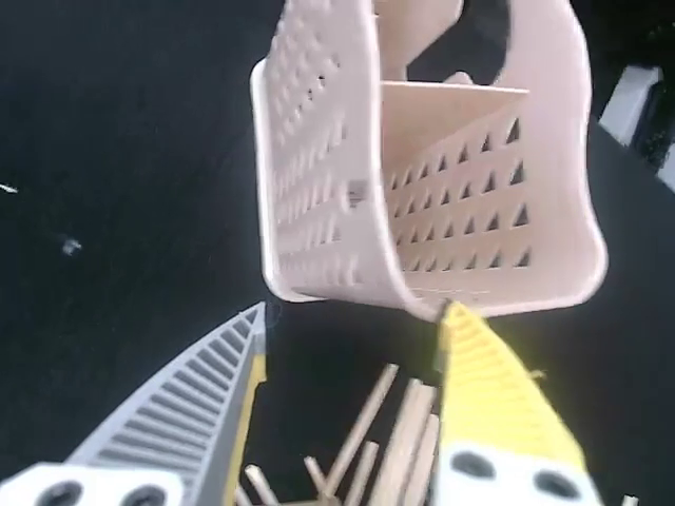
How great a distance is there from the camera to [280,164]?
0.802 ft

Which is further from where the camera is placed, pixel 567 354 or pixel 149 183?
pixel 567 354

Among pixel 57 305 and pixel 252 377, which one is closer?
pixel 252 377

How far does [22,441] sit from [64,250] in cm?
9.4

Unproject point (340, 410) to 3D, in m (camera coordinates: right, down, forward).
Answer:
(0.009, 0.094, 0.274)

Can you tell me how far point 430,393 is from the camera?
0.29m

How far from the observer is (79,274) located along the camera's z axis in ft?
0.79

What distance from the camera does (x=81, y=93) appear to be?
0.815ft

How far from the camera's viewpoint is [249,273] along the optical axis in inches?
10.41

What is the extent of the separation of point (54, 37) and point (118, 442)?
0.24 m

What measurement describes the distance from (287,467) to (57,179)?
7.62 inches

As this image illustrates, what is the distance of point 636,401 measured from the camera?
0.33 meters

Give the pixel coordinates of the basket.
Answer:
(315, 190)

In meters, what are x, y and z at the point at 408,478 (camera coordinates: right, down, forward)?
(0.049, 0.136, 0.284)

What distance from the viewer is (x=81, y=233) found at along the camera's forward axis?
0.24 metres

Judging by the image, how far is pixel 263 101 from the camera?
26.6 cm

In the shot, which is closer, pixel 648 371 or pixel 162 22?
pixel 162 22

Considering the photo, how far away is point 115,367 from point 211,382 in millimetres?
170
